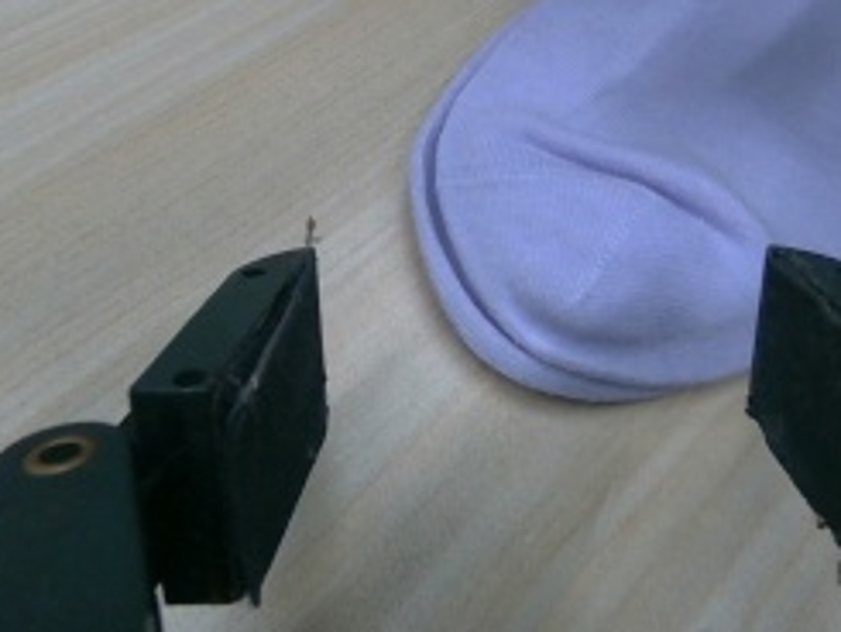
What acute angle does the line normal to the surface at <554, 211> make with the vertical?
6 deg.
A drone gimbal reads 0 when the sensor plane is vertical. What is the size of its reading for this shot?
63 deg.
